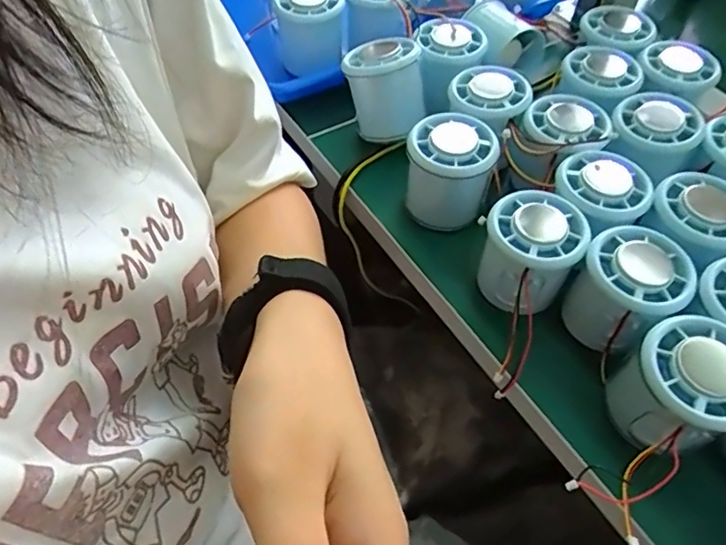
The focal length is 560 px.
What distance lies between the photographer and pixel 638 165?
0.34m

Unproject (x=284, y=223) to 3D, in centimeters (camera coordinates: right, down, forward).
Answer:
(-4.5, -2.8, 32.0)

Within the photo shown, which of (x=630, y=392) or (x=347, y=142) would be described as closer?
(x=630, y=392)

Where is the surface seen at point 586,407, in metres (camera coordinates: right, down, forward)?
(0.124, 0.075, 0.307)

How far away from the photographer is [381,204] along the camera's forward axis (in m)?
0.39

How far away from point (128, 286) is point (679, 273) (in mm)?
275

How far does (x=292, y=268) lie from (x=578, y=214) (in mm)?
179

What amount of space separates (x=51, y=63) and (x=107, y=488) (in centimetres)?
15.2

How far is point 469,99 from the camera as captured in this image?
0.38 meters

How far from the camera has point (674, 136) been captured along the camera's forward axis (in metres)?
0.35

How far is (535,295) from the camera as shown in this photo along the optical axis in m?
0.32

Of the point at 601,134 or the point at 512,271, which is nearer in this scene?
the point at 512,271

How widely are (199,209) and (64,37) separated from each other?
98mm

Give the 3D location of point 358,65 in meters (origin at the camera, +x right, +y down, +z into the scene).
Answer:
(-0.003, -0.144, 0.395)

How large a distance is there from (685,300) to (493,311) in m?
0.10

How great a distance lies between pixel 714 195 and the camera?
0.32m

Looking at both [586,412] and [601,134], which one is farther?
[601,134]

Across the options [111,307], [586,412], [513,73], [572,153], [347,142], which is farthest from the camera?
[347,142]

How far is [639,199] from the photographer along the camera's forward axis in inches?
12.90

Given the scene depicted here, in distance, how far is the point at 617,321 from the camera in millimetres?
300

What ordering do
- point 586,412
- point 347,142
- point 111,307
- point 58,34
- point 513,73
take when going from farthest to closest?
point 347,142, point 513,73, point 586,412, point 111,307, point 58,34

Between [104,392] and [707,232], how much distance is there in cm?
31.4

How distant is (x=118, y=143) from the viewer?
21.8cm
